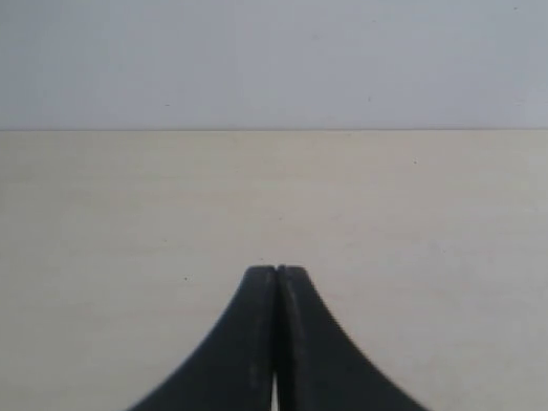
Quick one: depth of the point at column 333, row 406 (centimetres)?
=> Approx. 6.8 centimetres
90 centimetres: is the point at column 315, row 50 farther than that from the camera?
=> No
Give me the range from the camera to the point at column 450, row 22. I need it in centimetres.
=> Approx. 58.2 centimetres
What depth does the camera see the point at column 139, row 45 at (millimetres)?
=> Approx. 557 millimetres
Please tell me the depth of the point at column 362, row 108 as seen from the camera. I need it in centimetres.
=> Approx. 64.6 centimetres
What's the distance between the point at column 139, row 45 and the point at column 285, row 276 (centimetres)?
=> Approx. 50.7 centimetres
